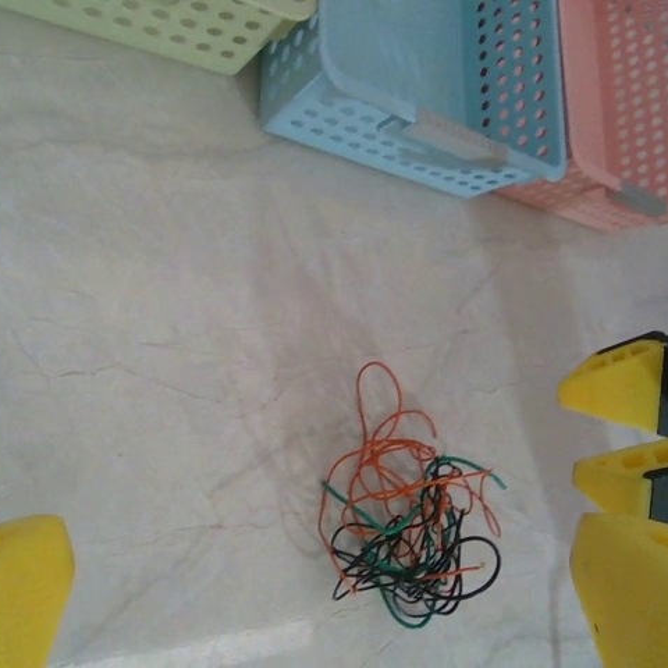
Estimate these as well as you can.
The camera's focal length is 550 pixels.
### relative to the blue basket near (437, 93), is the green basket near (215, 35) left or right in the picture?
left

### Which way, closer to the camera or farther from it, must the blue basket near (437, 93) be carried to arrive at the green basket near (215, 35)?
closer

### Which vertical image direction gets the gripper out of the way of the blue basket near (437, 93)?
down

